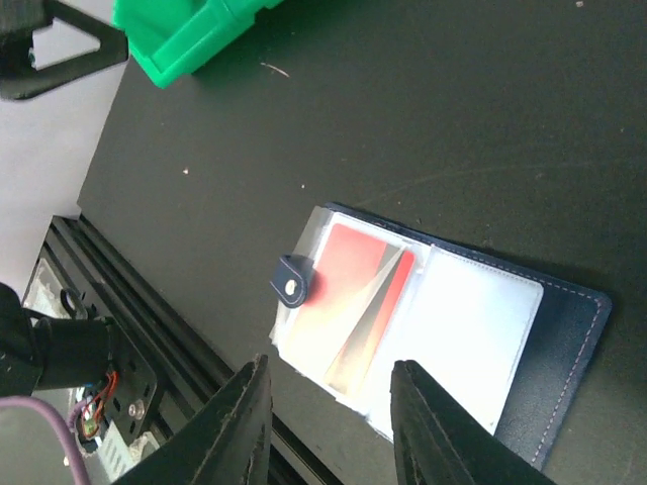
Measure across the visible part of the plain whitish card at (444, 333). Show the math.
Physical size ≈ 5.5 cm
Endpoints: (404, 319), (519, 359)
Size in pixels = √((519 - 404)² + (359 - 319)²) = 122 px
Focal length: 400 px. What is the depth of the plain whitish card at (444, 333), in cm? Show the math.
Distance from the camera = focal length · physical size / size in pixels = 400 · 5.5 / 122 = 18.0 cm
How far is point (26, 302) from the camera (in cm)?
58.4
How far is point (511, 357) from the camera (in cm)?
16.9
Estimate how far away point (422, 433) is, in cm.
6.8
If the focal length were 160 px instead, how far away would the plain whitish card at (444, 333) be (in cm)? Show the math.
Distance from the camera = focal length · physical size / size in pixels = 160 · 5.5 / 122 = 7.2 cm
